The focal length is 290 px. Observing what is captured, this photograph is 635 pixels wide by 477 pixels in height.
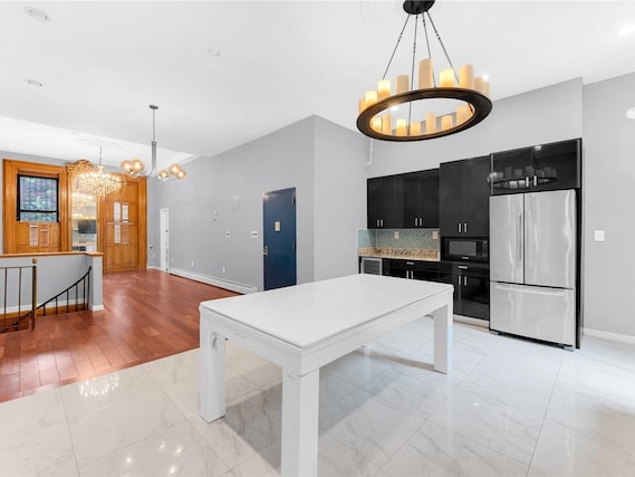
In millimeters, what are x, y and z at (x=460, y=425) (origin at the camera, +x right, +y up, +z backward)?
(937, -1221, -1923)

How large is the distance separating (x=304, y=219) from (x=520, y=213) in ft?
9.24

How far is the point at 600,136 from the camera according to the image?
3.35 m

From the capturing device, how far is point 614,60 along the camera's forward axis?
9.82ft

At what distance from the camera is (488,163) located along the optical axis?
3.74 meters

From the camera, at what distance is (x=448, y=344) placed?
8.45 feet

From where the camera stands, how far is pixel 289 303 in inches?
76.8

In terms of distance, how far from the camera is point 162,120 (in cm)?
456

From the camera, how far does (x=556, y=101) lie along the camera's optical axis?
3413 mm

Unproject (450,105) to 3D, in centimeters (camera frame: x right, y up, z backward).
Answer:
(185, 185, -408)

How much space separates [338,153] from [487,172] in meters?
2.17

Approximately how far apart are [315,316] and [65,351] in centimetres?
308

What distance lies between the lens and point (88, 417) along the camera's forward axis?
198 centimetres

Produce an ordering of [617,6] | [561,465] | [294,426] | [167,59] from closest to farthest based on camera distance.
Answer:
[294,426], [561,465], [617,6], [167,59]

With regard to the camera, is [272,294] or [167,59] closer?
[272,294]

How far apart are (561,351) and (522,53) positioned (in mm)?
3076

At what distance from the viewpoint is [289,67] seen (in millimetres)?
3144

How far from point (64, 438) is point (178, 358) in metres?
1.16

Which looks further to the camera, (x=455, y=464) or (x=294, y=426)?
(x=455, y=464)

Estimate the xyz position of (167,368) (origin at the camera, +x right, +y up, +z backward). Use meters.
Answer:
(-1.37, -1.19, -2.70)

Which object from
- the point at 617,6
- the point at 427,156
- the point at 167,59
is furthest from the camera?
the point at 427,156

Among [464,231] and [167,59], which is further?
[464,231]

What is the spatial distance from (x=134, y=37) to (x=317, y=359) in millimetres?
3150
